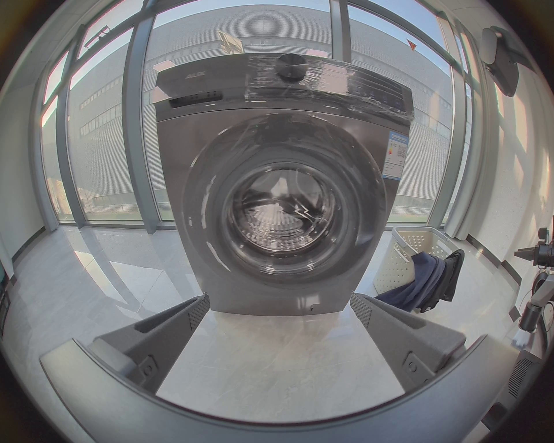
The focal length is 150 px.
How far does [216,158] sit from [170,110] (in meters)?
0.16

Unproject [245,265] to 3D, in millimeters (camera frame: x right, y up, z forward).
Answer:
(-84, -120, 396)

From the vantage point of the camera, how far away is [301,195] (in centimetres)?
34.4

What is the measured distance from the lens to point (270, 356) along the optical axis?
1.424 feet

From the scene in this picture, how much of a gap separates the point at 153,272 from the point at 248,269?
77.2cm

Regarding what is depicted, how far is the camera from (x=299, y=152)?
25.8 cm

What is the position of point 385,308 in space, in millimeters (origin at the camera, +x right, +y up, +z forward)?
(60, -48, 64)

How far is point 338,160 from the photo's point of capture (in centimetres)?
25.7

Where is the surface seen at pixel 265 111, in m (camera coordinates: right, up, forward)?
(-0.019, 0.202, 0.238)

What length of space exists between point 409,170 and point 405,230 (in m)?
0.89

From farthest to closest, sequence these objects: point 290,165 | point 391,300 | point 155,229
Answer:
point 155,229
point 391,300
point 290,165

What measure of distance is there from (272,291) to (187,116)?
19.42 inches

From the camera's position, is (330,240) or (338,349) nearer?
(330,240)

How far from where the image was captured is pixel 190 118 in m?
0.24

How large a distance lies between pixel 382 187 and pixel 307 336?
592mm

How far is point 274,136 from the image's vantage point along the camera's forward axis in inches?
9.48

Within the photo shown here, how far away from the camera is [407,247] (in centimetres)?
47.8

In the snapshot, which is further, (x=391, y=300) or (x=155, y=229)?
(x=155, y=229)

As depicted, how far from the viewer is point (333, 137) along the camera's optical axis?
0.23 meters

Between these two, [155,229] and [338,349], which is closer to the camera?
[338,349]

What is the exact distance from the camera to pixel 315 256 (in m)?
0.41

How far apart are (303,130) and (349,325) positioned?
734mm

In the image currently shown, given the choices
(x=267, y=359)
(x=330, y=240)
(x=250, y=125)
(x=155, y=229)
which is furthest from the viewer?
(x=155, y=229)
